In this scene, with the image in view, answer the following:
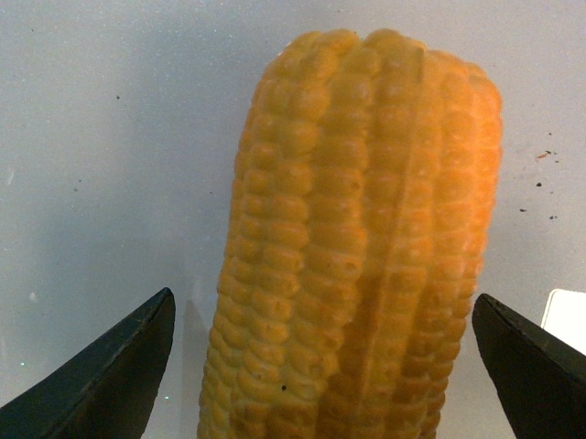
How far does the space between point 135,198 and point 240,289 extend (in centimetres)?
5.3

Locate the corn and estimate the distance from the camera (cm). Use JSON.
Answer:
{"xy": [366, 238], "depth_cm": 5.9}

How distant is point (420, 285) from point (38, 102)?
109 millimetres

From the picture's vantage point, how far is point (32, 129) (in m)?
0.100

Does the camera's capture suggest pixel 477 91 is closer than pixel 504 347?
Yes

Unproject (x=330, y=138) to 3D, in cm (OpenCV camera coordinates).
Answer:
(0.6, -1.4, 5.9)

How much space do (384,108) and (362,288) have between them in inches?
1.15

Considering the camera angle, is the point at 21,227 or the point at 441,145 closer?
the point at 441,145

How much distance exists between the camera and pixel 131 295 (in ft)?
0.346

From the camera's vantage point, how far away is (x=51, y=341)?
0.348 ft

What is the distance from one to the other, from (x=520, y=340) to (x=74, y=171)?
12.1cm

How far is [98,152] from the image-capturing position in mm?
101

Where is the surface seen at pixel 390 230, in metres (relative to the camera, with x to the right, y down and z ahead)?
(0.016, 0.001, 0.059)

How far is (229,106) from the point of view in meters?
0.100

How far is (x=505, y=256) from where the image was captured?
106mm

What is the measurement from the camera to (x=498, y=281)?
106mm

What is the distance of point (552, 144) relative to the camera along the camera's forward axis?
4.07 inches
